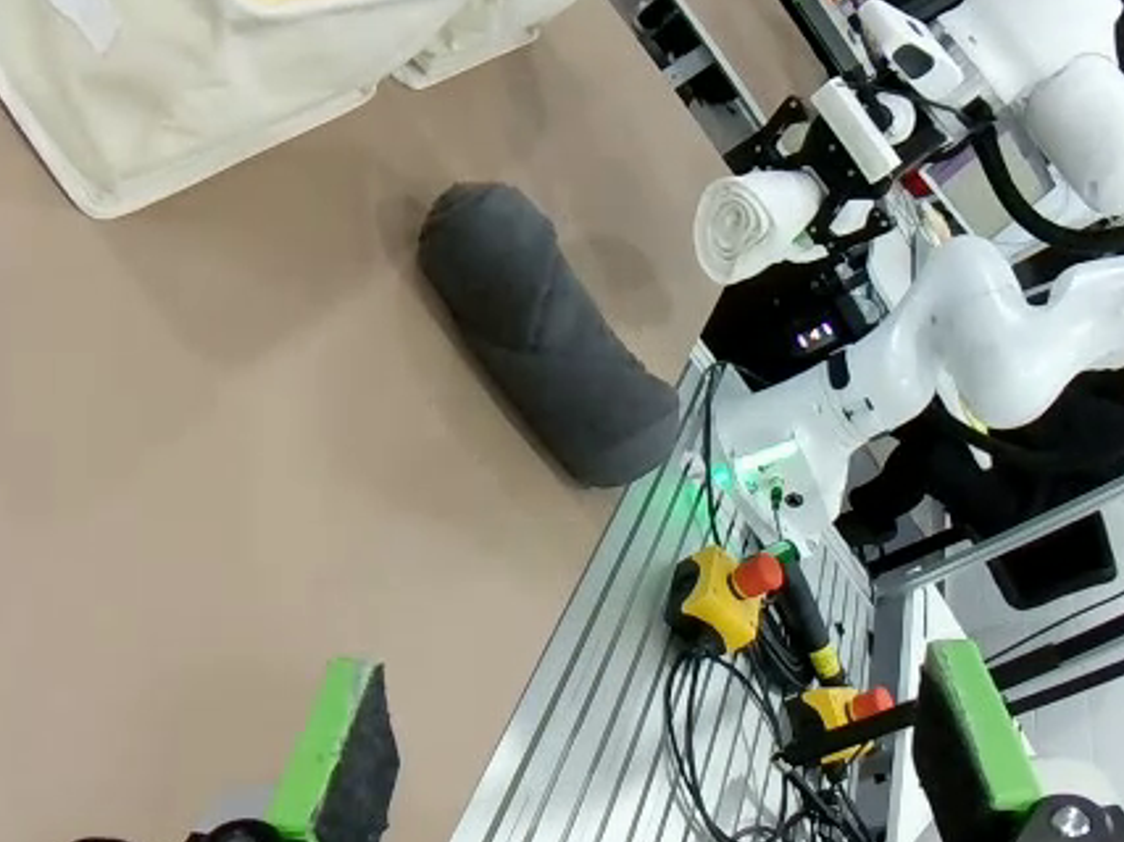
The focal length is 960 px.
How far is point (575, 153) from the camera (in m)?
0.829
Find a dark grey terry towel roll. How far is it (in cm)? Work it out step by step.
Location: (527, 317)
Opposite edges: (445, 195), (646, 472)
Size in pixels = √((646 - 445)² + (472 - 195)²) = 342 px
Physical size ≈ 20.8 cm
Distance from the camera = focal length · physical size / size in pixels = 960 · 20.8 / 342 = 58.4 cm
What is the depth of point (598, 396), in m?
0.566
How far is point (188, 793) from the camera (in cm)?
30.9
